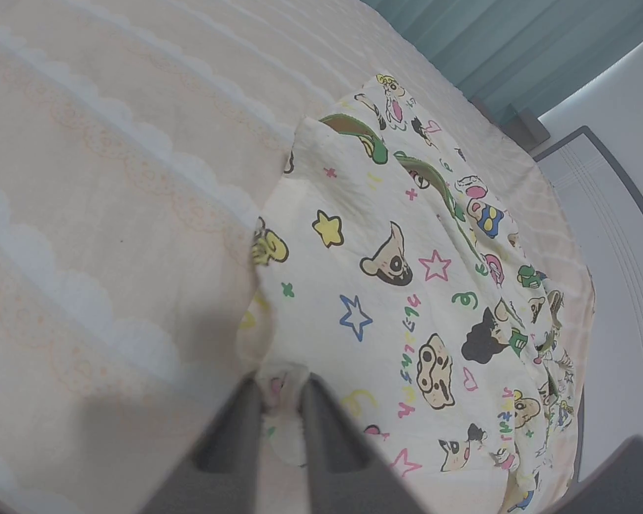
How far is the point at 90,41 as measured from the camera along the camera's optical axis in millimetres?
91

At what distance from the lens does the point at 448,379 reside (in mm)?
164

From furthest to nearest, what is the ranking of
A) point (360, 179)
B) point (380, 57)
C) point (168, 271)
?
1. point (380, 57)
2. point (360, 179)
3. point (168, 271)

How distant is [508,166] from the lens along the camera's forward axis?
680 millimetres

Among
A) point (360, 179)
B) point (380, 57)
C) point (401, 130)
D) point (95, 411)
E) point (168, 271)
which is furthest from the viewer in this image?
point (380, 57)

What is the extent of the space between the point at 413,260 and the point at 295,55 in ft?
0.751

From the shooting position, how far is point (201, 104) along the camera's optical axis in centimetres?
12.8

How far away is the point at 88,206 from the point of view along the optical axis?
7.6cm

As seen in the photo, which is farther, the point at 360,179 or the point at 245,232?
the point at 360,179

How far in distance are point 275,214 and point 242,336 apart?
0.207 ft

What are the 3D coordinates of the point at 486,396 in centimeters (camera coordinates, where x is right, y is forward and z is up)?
(13.7, 18.0, -11.3)

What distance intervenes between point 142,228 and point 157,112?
0.240 ft

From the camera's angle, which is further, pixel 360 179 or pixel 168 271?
pixel 360 179

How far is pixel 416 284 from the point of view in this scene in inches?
6.69

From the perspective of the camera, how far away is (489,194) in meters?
0.296

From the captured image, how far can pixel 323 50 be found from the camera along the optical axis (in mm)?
263

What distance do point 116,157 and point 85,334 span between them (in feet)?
0.259

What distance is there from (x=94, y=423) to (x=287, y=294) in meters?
0.092

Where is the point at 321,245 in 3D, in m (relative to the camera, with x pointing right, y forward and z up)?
(0.000, 0.136, 0.006)

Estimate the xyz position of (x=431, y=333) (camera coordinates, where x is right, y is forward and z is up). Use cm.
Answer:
(7.6, 16.8, -5.2)

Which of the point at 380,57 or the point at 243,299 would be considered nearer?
the point at 243,299

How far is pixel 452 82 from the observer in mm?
1221

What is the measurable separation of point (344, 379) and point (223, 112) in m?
0.164
